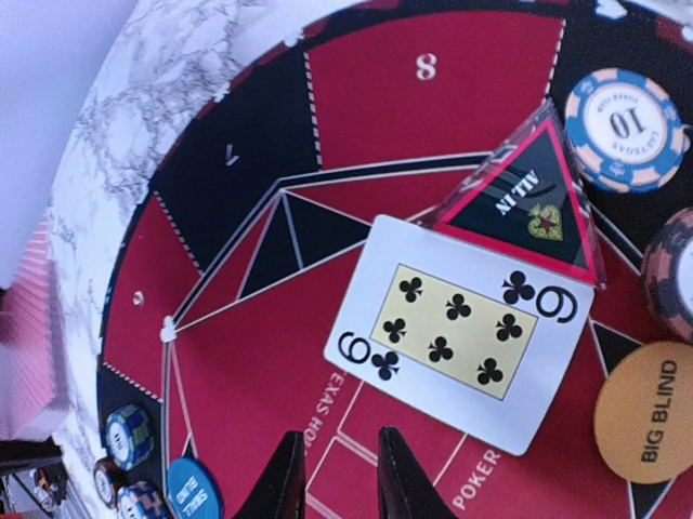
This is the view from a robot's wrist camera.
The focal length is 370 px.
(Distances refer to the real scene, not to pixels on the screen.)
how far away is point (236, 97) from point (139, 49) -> Roughly 0.238 meters
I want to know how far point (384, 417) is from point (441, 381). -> Roughly 0.027 meters
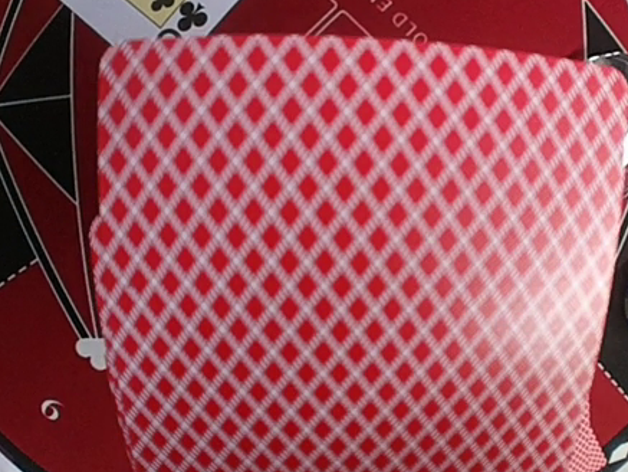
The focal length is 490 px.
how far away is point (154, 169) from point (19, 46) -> Roughly 0.166 meters
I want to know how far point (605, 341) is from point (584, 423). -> Roughly 0.045 meters
